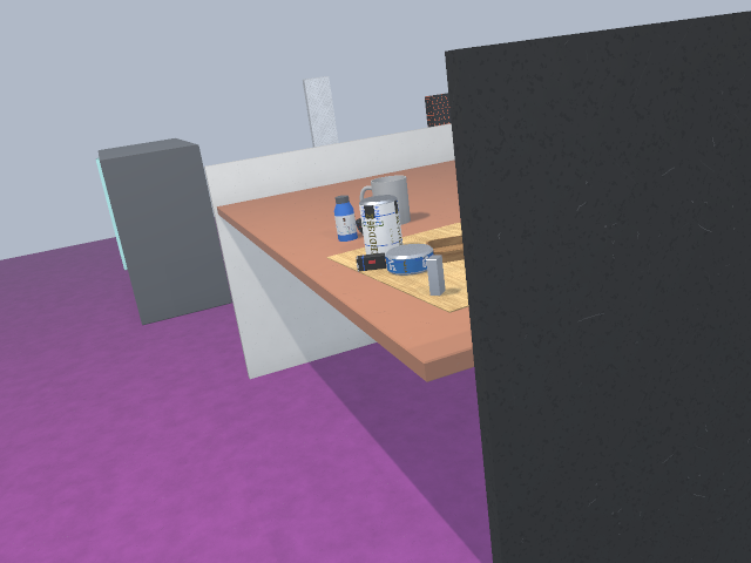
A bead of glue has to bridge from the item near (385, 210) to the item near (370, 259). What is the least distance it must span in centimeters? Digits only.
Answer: 4.8
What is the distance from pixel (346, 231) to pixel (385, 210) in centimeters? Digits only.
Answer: 21.8
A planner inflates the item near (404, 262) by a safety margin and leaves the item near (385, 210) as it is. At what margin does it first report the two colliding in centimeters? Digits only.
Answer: 5.1
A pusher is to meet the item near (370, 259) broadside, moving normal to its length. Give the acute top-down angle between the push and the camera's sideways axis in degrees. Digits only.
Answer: 85
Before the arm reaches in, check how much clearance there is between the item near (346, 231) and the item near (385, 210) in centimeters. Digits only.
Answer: 13.0
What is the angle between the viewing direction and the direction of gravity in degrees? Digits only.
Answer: 72
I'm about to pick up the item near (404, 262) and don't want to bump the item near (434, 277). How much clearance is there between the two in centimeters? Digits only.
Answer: 9.8
